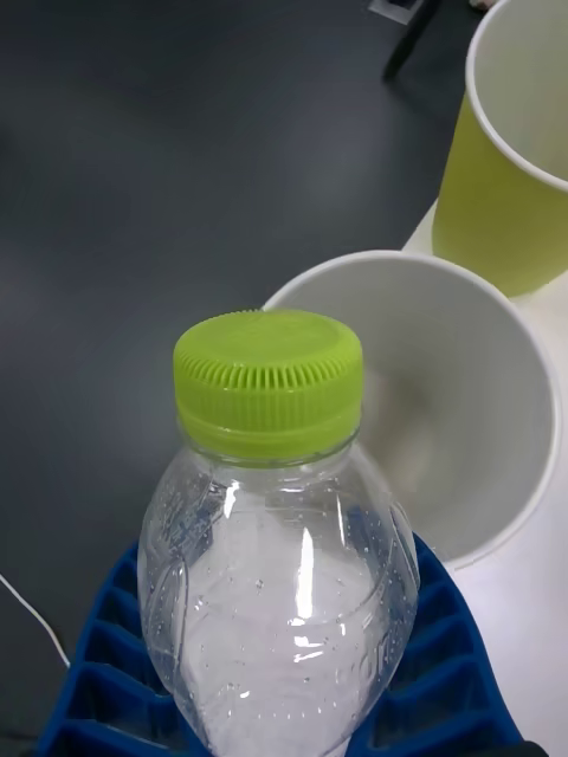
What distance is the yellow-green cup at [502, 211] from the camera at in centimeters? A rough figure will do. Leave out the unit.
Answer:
38
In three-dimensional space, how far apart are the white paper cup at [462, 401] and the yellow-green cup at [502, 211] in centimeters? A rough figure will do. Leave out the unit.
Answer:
16
